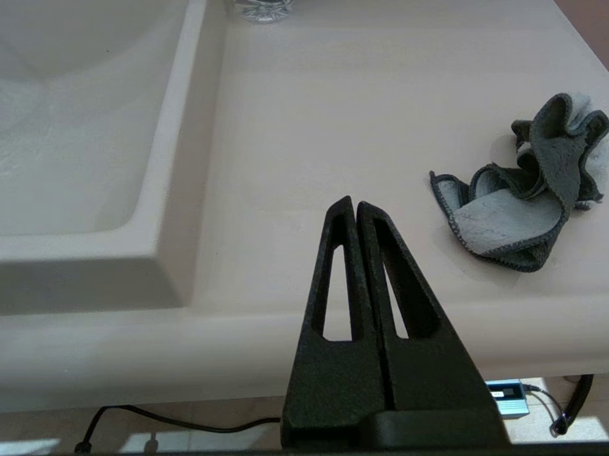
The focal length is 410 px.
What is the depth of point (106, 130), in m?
0.378
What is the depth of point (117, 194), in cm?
32.7
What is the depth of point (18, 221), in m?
0.323
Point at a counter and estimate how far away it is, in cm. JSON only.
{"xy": [334, 126], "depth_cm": 34.4}
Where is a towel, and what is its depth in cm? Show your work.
Pixel: (524, 189)
Edge pixels: (456, 237), (588, 156)
Apparent span = √((588 − 456)² + (237 − 156)²) = 155 px
Actual span ≈ 9.7 cm
Depth = focal length × actual span ÷ apparent span = 410 × 9.7 ÷ 155 = 25.7 cm
